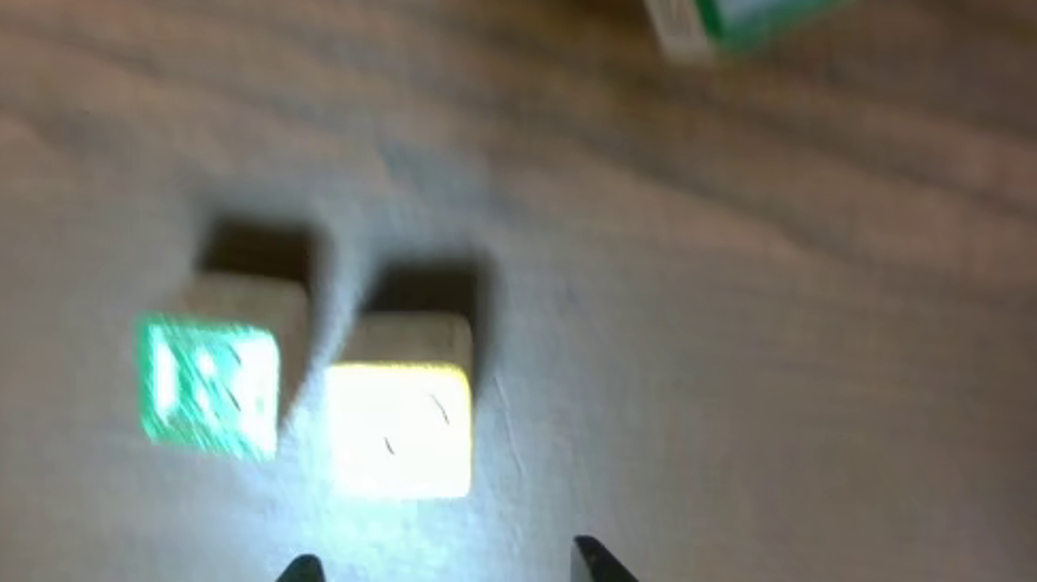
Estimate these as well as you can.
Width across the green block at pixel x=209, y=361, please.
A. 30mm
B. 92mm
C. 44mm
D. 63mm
A
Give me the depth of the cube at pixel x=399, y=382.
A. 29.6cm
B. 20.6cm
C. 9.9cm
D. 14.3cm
D
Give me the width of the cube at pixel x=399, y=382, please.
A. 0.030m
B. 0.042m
A
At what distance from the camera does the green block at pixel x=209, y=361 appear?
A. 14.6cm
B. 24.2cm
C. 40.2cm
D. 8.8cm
A
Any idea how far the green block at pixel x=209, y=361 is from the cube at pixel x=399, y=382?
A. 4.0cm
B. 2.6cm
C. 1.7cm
A
